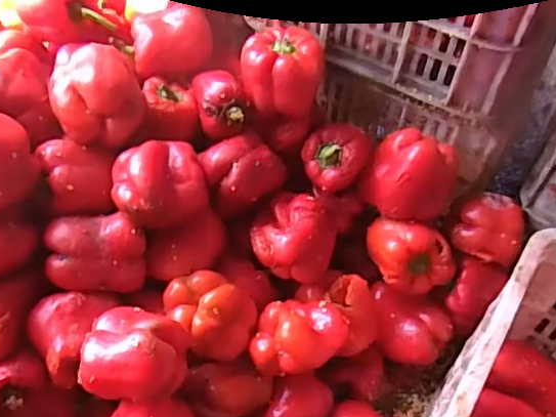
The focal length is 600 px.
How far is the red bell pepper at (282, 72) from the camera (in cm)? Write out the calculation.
Opposite edges: (286, 26), (286, 117)
True size: about 10.6 cm
Size in pixels = 117 - 26 = 91 px
Distance from the camera = focal length * true size / size in pixels = 600 * 10.6 / 91 = 69.9 cm
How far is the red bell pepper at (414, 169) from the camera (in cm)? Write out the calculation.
Opposite edges: (428, 134), (387, 218)
True size: about 10.9 cm
Size in pixels = sqrt((428 - 387)^2 + (218 - 134)^2) = 93 px
Distance from the camera = focal length * true size / size in pixels = 600 * 10.9 / 93 = 70.3 cm
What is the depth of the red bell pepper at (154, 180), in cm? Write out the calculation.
Opposite edges: (111, 190), (208, 190)
True size: about 10.4 cm
Size in pixels = 208 - 111 = 97 px
Distance from the camera = focal length * true size / size in pixels = 600 * 10.4 / 97 = 64.3 cm
